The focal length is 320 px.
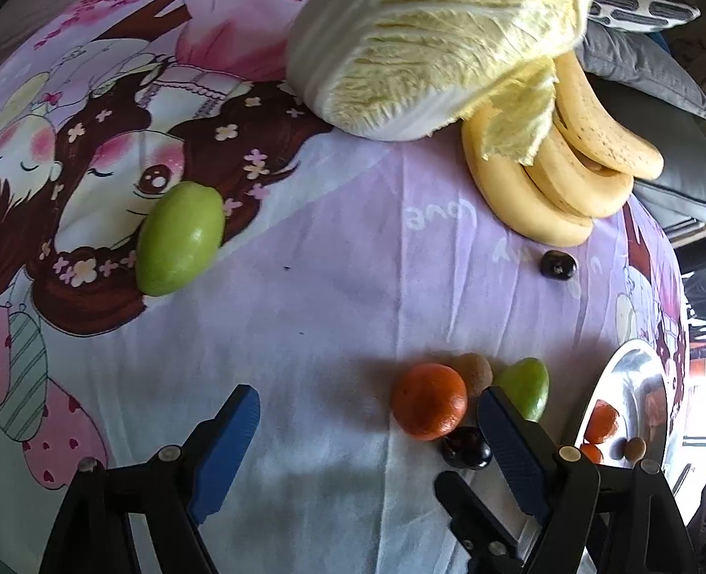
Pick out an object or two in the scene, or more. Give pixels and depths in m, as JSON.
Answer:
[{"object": "orange", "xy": [428, 407], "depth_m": 0.126}]

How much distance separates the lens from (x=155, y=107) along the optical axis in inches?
5.66

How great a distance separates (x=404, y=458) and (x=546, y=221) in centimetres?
18.0

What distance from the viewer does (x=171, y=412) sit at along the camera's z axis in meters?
0.117

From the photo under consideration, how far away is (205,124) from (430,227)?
5.78 inches

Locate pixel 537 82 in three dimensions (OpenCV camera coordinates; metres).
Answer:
(0.076, -0.088, 0.095)

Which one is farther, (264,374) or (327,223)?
(327,223)

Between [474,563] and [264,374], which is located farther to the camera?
[264,374]

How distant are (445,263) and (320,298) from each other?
7.4 cm

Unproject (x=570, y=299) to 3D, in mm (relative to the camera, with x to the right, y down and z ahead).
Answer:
(166, 7, 200)

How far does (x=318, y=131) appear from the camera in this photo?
17.3 cm

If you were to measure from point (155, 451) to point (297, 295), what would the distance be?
0.103 meters

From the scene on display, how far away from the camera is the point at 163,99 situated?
0.146 metres

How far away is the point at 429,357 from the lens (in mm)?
158

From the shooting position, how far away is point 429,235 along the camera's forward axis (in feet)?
0.568

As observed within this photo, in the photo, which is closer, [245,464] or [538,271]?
[245,464]

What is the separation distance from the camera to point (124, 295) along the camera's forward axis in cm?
12.3

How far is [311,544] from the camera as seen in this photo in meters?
0.116
